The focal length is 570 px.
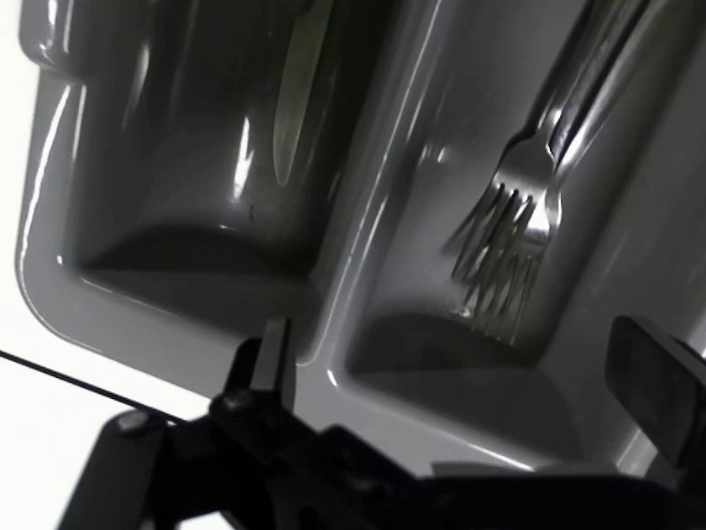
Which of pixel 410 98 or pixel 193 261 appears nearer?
pixel 410 98

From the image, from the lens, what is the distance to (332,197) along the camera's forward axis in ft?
1.001

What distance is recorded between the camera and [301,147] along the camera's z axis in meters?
0.300

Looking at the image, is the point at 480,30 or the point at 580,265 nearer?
the point at 480,30

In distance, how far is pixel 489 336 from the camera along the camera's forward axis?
306 millimetres

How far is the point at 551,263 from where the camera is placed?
0.292m

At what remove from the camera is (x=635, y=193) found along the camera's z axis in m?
0.272

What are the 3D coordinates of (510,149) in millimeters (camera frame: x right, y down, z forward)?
(76, -56, 281)

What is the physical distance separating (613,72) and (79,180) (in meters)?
0.236

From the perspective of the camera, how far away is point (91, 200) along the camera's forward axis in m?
0.240

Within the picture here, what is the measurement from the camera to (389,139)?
0.206m

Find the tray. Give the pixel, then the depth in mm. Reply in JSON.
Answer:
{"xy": [49, 280], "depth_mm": 244}

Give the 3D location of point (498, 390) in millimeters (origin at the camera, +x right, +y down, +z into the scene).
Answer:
(67, 59, 268)

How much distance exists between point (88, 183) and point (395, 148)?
12.7cm

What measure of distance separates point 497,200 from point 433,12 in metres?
0.119

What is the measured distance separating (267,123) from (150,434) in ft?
0.733

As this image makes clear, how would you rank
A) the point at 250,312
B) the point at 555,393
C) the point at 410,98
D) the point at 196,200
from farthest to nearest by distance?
1. the point at 196,200
2. the point at 555,393
3. the point at 250,312
4. the point at 410,98

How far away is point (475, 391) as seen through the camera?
261 mm
